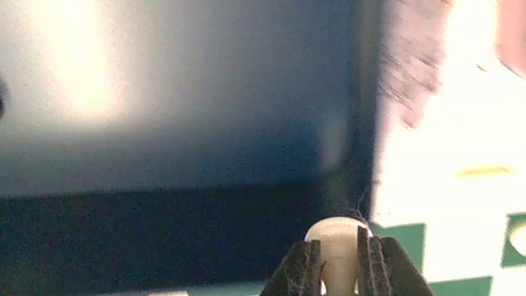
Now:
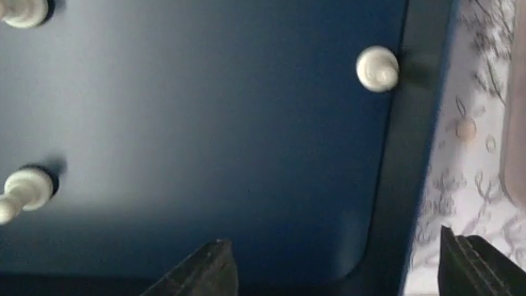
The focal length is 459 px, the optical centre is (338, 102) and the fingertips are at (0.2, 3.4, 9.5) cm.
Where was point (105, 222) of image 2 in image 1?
[67, 140]
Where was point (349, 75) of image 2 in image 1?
out of view
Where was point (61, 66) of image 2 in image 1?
out of view
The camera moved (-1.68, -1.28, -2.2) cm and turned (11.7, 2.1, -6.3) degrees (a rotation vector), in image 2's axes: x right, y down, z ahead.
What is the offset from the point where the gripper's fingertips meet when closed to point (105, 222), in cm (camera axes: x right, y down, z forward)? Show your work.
In image 1: (67, 140)
Lens distortion: small
Without the rotation = (67, 140) rotated by (-11.7, -2.1, 6.3) degrees = (26, 206)
Disparity in x = 26 − 105 = -79 px
Pixels from centre = 26 − 338 = -312 px
Depth = (focal length × move right − pixels from centre × move ahead) / disparity = (459 × (-1.68) − (-312) × (-2.2)) / (-79) = (-771.12 − 686.4) / (-79) = -1457.52 / (-79) = 18.4 cm
Right of the camera = (x − centre x) × depth / focal length = (105 − 338) × 18.4 / 459 = -9.3 cm
Down from the camera = (y − centre y) × depth / focal length = (222 − 102) × 18.4 / 459 = 4.8 cm
Offset = (right, down, depth) − fingertips = (-9.3, 4.8, 18.4) − (0.2, 3.4, 9.5) = (-9.5, 1.4, 8.9) cm
Between the fingers? no
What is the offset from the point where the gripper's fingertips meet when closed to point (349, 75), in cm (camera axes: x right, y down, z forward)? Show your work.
In image 1: out of view, so can't triangulate
Depth ≈ 17.7 cm
Right of the camera = (x − centre x) × depth / focal length = (349 − 338) × 17.7 / 459 = 0.4 cm
Down from the camera = (y − centre y) × depth / focal length = (75 − 102) × 17.7 / 459 = -1.0 cm
Offset = (right, down, depth) − fingertips = (0.4, -1.0, 17.7) − (0.2, 3.4, 9.5) = (0.2, -4.4, 8.2) cm
Between the fingers? no
